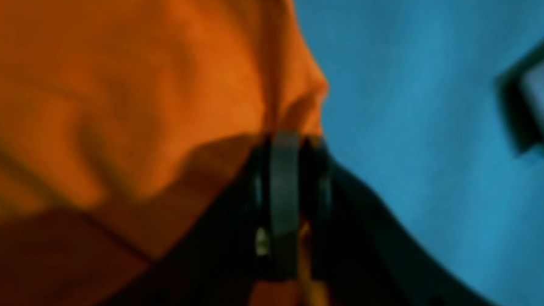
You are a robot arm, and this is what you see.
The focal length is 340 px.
Q1. Range to the surface at [36, 131], in centimetres? Leave out the unit.
A1. 12.2

Q2. Tell me the distance from the viewpoint to the surface at [356, 157]. [centimetres] Leave out the unit.
A2. 13.3

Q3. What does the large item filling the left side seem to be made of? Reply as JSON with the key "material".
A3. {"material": "fabric"}

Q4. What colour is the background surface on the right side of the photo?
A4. Blue.

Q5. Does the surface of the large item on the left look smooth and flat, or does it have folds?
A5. It has soft folds and creases, with shadows across it.

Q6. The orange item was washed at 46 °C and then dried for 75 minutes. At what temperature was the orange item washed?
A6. It was washed at 46 °C.

Q7. For this image, determine the depth of the orange fabric at [90, 108]. [centimetres] Leave out the unit.
A7. 12.3

